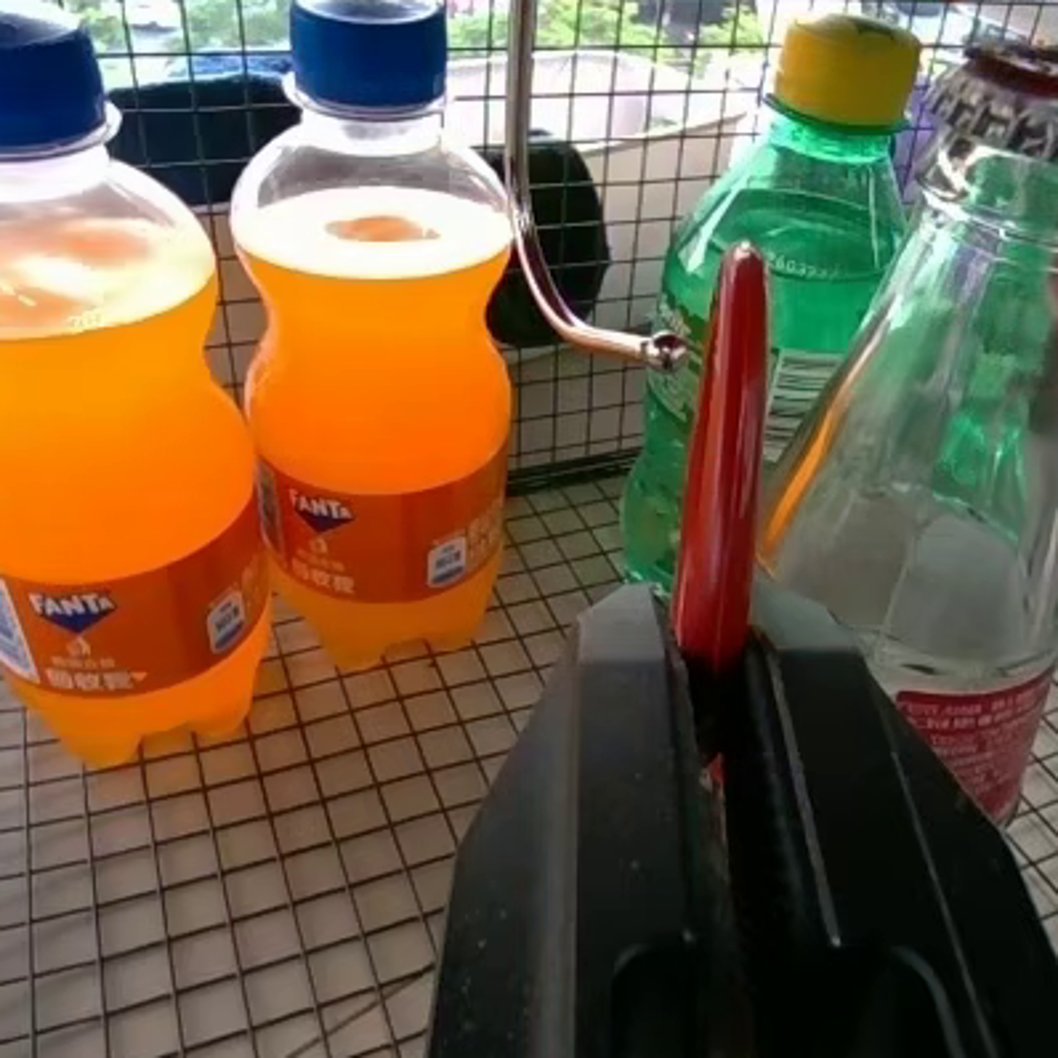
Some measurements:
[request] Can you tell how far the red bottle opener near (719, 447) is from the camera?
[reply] around 7.9 cm
